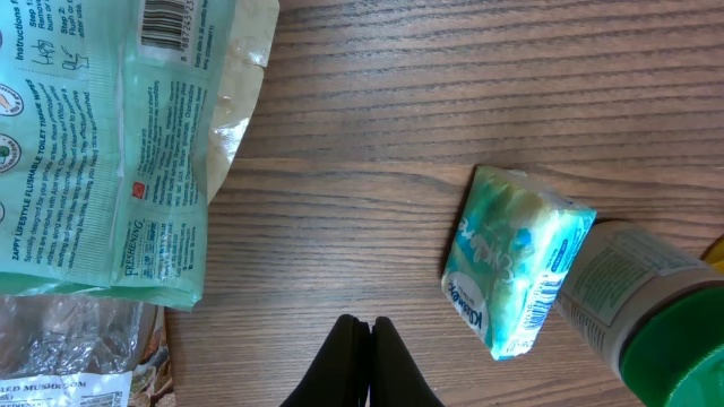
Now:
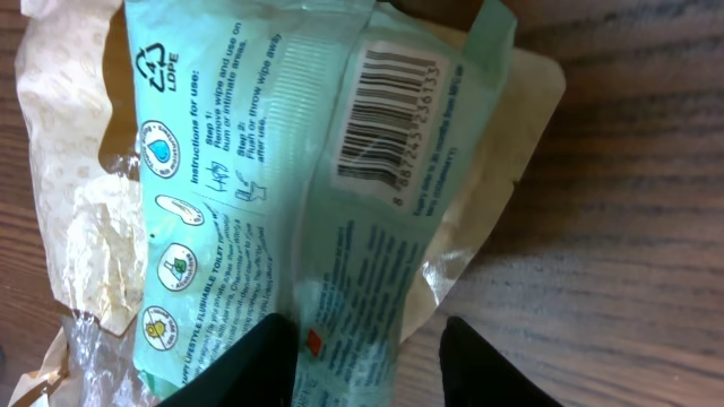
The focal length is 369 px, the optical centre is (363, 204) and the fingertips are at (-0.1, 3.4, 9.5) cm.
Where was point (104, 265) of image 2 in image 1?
out of view
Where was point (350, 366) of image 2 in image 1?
[169, 190]
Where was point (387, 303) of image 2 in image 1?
[188, 130]
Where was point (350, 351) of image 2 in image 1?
[167, 178]
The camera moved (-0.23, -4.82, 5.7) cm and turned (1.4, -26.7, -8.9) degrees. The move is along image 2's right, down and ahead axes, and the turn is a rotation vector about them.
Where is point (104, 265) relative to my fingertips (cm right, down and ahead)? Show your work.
Match in image 1: out of view, so can't triangulate
Depth by eye ~ 11.5 cm
Right of the camera = (x - centre x) * depth / focal length = (104 - 363) * 11.5 / 369 = -8.1 cm
Down from the camera = (y - centre y) * depth / focal length = (265 - 204) * 11.5 / 369 = 1.9 cm
From the fingertips = (right, down, depth) - fingertips = (-8.1, 1.9, 11.5) - (-0.1, 3.4, 9.5) = (-8.0, -1.5, 2.0) cm
Between the fingers? no
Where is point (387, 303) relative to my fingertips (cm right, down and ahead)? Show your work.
Match in image 1: (188, 130)
Lens distortion: small
With the camera's turn undone = (188, 130) rotated by (-1.4, 26.7, 8.9) degrees = (383, 135)
Disparity in y = 135 - 303 = -168 px
Pixels from centre = 135 - 204 = -69 px
Depth = (focal length * move down - pixels from centre * move ahead) / disparity = (369 * (-4.82) - (-69) * 5.7) / (-168) = (-1778.58 - (-393.3)) / (-168) = -1385.28 / (-168) = 8.2 cm
Right of the camera = (x - centre x) * depth / focal length = (387 - 363) * 8.2 / 369 = 0.5 cm
Down from the camera = (y - centre y) * depth / focal length = (303 - 204) * 8.2 / 369 = 2.2 cm
From the fingertips = (right, down, depth) - fingertips = (0.5, 2.2, 8.2) - (-0.1, 3.4, 9.5) = (0.6, -1.2, -1.3) cm
Between the fingers? maybe
